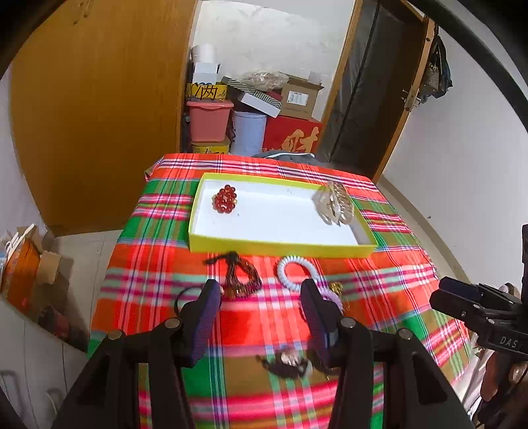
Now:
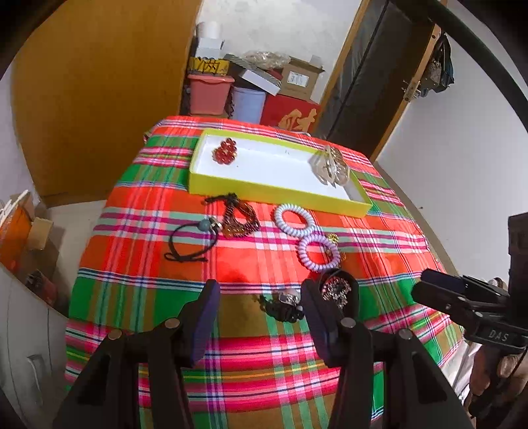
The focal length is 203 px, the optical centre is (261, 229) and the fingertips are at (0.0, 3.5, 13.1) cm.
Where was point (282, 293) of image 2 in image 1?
[285, 354]
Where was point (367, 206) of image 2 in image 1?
[373, 247]
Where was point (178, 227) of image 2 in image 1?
[182, 290]
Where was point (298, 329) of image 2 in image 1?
[299, 384]
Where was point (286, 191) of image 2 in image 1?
[289, 245]
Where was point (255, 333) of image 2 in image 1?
[258, 389]
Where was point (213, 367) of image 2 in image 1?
[222, 419]
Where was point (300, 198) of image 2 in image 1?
[303, 249]
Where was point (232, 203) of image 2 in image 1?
[233, 263]
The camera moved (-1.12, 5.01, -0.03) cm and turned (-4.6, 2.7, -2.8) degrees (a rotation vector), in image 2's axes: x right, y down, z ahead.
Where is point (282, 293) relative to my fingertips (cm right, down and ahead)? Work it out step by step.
In image 1: (285, 354)
Lens distortion: too large to triangulate
Estimated depth ≈ 19.0 cm
Right of the camera ≈ 2.1 cm
Down from the camera ≈ 6.3 cm
Offset = (right, down, depth) - fingertips = (2.1, 6.3, 19.0) - (0.0, 3.5, 13.1) = (2.1, 2.8, 5.9) cm
Between the fingers? no
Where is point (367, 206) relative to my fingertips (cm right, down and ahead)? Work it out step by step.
In image 1: (373, 247)
Lens distortion: too large to triangulate
Estimated depth ≈ 29.5 cm
Right of the camera ≈ 17.1 cm
Down from the camera ≈ -3.6 cm
Offset = (right, down, depth) - fingertips = (17.1, -3.6, 29.5) - (0.0, 3.5, 13.1) = (17.1, -7.1, 16.4) cm
Between the fingers? no
